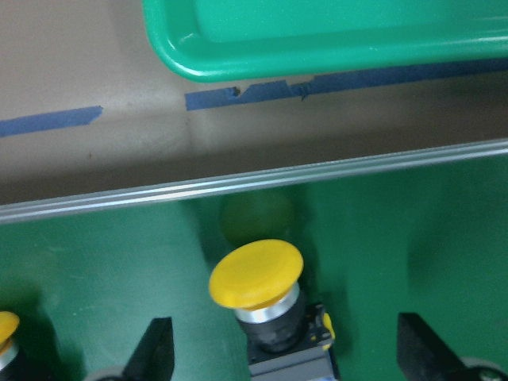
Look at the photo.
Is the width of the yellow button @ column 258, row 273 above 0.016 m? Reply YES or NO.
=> YES
